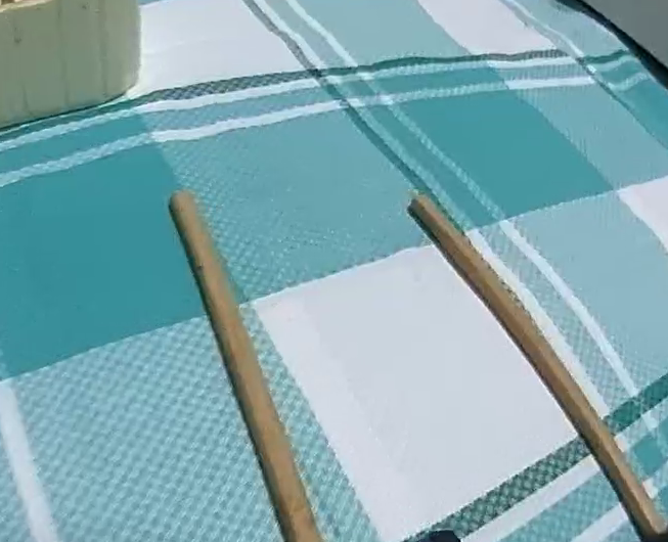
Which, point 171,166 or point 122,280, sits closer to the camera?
point 122,280

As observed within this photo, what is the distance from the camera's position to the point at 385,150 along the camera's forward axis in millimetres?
231

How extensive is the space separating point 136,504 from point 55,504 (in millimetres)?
18

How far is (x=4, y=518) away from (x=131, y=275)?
0.07 m

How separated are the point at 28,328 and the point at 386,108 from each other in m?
0.16

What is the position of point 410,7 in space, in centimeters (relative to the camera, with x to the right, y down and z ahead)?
(4.8, -14.3, 32.4)

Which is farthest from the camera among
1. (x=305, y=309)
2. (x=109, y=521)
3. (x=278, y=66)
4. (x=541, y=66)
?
(x=541, y=66)

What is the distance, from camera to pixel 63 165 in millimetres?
189

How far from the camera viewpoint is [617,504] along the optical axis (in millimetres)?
157

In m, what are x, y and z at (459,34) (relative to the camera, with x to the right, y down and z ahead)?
(0.072, -0.125, 0.317)

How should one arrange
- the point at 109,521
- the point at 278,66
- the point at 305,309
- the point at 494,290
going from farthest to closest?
the point at 278,66 → the point at 494,290 → the point at 305,309 → the point at 109,521

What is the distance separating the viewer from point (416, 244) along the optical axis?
201 mm

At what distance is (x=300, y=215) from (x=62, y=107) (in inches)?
3.67

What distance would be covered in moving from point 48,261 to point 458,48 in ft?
0.76

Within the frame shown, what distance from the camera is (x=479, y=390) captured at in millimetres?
170

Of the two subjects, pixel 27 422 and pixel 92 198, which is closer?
pixel 27 422

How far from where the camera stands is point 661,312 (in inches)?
8.41

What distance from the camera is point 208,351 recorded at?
0.16 metres

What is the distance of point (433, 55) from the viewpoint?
0.29 m

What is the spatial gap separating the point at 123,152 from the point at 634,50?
0.35 m

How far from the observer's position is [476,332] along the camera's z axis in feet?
0.60

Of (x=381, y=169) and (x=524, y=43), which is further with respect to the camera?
(x=524, y=43)

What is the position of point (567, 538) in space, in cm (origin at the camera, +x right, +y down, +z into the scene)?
(6.4, 6.5, 14.7)
